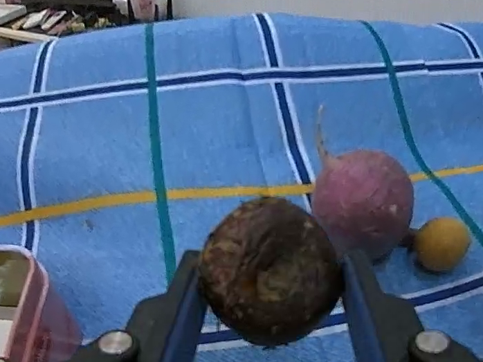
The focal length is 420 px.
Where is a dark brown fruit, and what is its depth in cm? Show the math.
Pixel: (269, 268)
Edges: (220, 222), (319, 321)
Span in the image = √((319 − 220)² + (321 − 222)²) = 140 px
True span ≈ 3.6 cm
Depth = focal length × true span / span in the image = 420 × 3.6 / 140 = 10.8 cm
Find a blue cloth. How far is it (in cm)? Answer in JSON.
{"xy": [99, 152], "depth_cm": 22.2}
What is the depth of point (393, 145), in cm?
25.8
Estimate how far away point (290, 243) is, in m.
0.106
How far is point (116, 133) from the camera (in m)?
0.230
